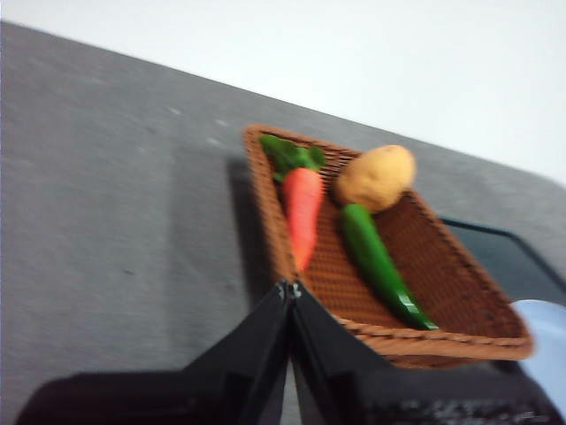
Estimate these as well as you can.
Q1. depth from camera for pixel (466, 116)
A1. 0.924 m

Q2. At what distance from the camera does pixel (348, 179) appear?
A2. 0.429 m

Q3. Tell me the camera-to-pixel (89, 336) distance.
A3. 0.233 m

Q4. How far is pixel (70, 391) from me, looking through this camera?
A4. 0.054 m

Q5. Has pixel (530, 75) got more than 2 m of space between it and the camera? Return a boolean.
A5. False

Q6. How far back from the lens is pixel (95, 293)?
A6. 0.259 m

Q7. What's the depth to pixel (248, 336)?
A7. 0.092 m

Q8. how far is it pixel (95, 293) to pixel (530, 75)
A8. 0.978 m

